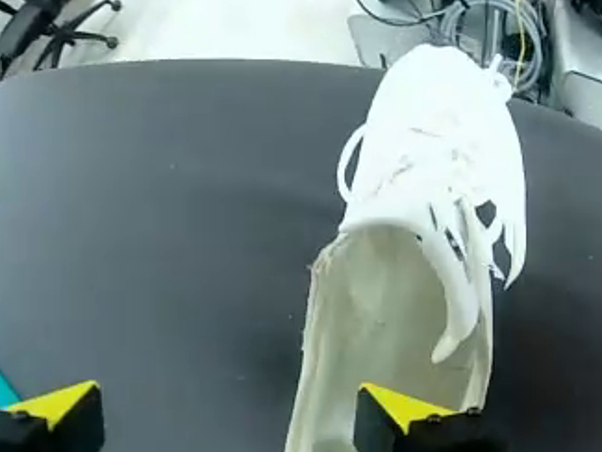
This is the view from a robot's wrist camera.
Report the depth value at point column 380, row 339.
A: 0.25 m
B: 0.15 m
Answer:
B
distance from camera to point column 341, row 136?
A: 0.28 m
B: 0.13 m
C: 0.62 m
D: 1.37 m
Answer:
A
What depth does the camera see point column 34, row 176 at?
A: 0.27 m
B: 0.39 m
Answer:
B
